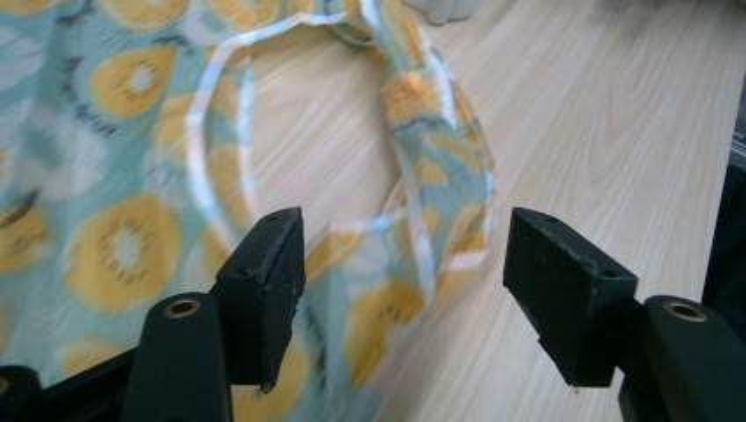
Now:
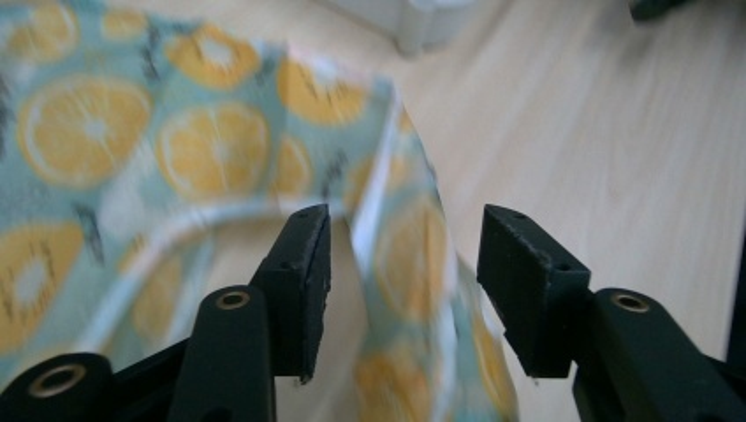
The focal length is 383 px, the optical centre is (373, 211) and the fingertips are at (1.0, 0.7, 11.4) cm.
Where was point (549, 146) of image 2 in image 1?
[555, 95]
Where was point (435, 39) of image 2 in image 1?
[460, 15]
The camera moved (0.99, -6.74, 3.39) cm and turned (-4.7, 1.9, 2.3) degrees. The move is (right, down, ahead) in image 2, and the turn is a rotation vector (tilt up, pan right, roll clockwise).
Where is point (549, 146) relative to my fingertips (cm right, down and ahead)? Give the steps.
In image 1: (555, 95)
Lens distortion: small
Corrected for the turn = (555, 95) rotated by (4.7, -1.9, -2.3) degrees = (539, 55)
Disparity in y = 55 - 146 = -91 px
Pixels from centre = 55 - 211 = -156 px
Depth = (focal length * move down - pixels from centre * move ahead) / disparity = (383 * (-6.74) - (-156) * 3.39) / (-91) = (-2581.42 - (-528.84)) / (-91) = -2052.58 / (-91) = 22.6 cm
Right of the camera = (x - centre x) * depth / focal length = (549 - 373) * 22.6 / 383 = 10.4 cm
Down from the camera = (y - centre y) * depth / focal length = (146 - 211) * 22.6 / 383 = -3.8 cm
Offset = (right, down, depth) - fingertips = (10.4, -3.8, 22.6) - (1.0, 0.7, 11.4) = (9.4, -4.5, 11.2) cm
Is that point where the fingertips would close? no
